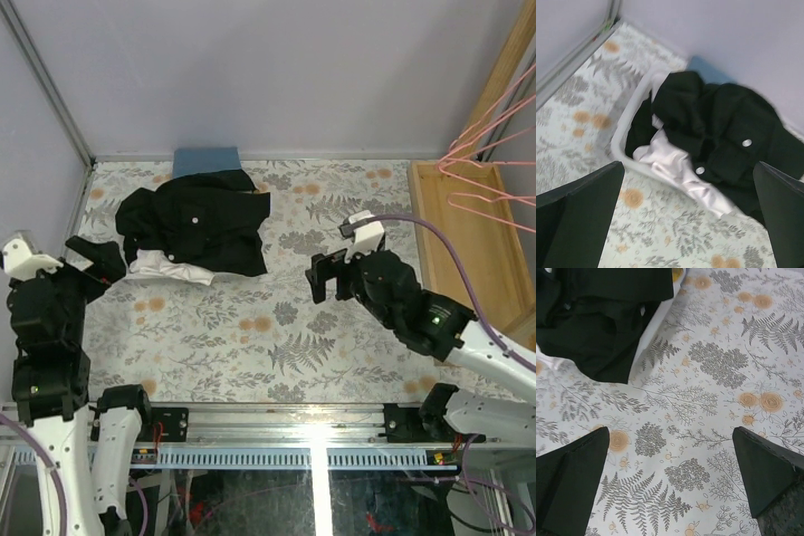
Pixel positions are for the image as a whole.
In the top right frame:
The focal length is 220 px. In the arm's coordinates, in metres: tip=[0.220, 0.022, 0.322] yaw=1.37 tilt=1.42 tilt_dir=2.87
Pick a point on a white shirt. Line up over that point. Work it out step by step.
White shirt: at (674, 168)
Going straight down, the gripper lands at: (611, 224)
Error right in the image ≈ 0.063 m
Error up in the image ≈ 0.072 m
Image right, in the arm's axes = (cos(yaw), sin(yaw)) = (cos(1.37), sin(1.37)) = (0.199, 0.980)
Image up, in the arm's axes = (-sin(yaw), cos(yaw)) = (-0.980, 0.199)
Move = error right × image right + error up × image up = 0.063 × (0.199, 0.980) + 0.072 × (-0.980, 0.199) = (-0.058, 0.076) m
New position = tip + move = (0.220, 0.022) + (-0.058, 0.076) = (0.162, 0.098) m
Length of the move = √((-0.058)² + 0.076²) = 0.096 m
Already lined up (within 0.02 m)? 0.096 ≥ 0.02, so no
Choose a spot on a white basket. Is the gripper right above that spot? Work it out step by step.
White basket: at (627, 120)
Going straight down, the gripper lands at: (611, 224)
Error right in the image ≈ -0.017 m (measured in the arm's xy plane; from this camera angle, the point appears right of the landing spot)
Error up in the image ≈ 0.161 m
Image right, in the arm's axes = (cos(yaw), sin(yaw)) = (cos(1.37), sin(1.37)) = (0.199, 0.980)
Image up, in the arm's axes = (-sin(yaw), cos(yaw)) = (-0.980, 0.199)
Move = error right × image right + error up × image up = -0.017 × (0.199, 0.980) + 0.161 × (-0.980, 0.199) = (-0.161, 0.015) m
New position = tip + move = (0.220, 0.022) + (-0.161, 0.015) = (0.059, 0.037) m
Length of the move = √((-0.161)² + 0.015²) = 0.162 m
Lined up (within 0.02 m)? 0.162 ≥ 0.02, so no
